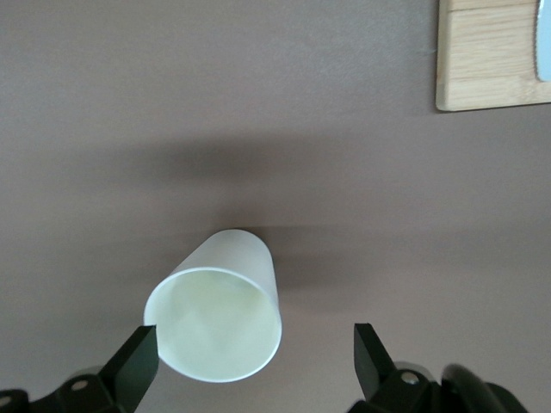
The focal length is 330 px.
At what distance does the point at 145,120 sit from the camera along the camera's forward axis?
229 mm

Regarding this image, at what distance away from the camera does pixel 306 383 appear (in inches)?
11.41

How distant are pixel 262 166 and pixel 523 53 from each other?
0.569 ft

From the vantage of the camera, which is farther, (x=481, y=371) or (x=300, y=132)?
(x=481, y=371)

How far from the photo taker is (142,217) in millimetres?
250

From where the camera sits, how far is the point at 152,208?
247mm

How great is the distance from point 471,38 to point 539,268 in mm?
176

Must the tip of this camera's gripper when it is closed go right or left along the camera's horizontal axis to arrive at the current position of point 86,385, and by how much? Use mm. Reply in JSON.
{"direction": "left", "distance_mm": 48}

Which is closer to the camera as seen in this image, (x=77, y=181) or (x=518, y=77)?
(x=518, y=77)

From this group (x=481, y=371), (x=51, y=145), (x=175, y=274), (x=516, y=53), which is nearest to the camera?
(x=175, y=274)

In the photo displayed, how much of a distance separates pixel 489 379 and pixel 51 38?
422 mm

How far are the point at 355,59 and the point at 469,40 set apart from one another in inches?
2.62

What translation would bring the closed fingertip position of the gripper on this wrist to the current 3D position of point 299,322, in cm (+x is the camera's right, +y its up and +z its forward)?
(2.8, -3.4, 10.8)

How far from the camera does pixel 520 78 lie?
20.0 centimetres

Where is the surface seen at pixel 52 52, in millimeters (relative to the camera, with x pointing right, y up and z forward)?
(-149, 103, 218)

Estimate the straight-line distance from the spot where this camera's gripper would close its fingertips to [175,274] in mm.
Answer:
50

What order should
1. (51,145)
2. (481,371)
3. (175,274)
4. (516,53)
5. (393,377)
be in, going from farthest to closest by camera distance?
(481,371), (51,145), (516,53), (175,274), (393,377)

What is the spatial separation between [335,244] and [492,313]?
14.0 centimetres

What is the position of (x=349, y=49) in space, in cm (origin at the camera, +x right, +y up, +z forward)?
(4.6, 10.1, 21.0)

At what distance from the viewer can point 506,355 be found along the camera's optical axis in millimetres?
273

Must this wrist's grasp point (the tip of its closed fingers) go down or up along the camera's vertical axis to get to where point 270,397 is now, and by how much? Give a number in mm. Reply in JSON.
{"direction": "down", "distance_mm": 111}

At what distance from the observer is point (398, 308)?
264mm

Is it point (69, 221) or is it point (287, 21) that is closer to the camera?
point (287, 21)

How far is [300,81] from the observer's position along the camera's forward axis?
8.55 inches

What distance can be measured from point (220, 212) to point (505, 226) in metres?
0.21

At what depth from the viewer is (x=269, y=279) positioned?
7.81 inches

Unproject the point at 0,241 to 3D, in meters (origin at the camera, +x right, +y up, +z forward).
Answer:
(-0.219, -0.026, 0.261)
